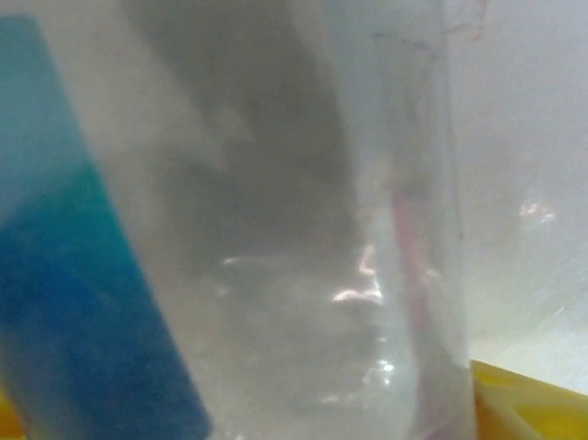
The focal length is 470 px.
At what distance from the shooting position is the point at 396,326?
0.364ft

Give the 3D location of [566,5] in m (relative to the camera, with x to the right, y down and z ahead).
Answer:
(0.042, -0.033, 0.073)

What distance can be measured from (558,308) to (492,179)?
0.033 meters

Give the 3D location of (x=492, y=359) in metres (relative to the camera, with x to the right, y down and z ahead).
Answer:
(0.044, 0.031, 0.104)

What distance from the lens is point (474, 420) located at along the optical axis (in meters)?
0.073

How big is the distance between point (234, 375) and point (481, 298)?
0.063m

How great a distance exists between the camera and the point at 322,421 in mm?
120

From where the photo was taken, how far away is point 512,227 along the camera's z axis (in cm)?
9.0

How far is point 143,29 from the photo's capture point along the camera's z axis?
8.4 centimetres

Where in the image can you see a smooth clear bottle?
(257, 222)

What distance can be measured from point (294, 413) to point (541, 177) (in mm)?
81

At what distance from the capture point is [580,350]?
0.101 m

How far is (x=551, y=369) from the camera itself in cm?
10.4

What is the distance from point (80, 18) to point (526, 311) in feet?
0.345

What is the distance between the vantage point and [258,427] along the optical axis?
12.2cm

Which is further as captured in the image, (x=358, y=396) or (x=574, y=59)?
(x=358, y=396)

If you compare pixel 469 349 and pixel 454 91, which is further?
pixel 469 349
